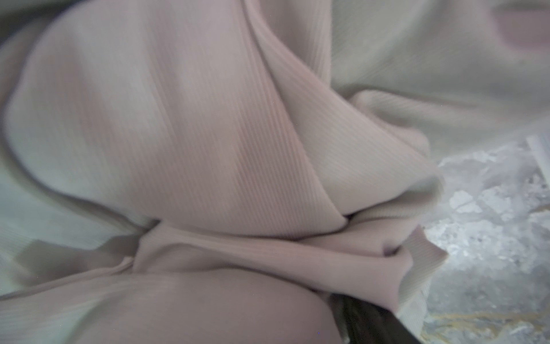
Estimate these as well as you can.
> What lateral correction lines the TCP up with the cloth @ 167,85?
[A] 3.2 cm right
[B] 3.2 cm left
B
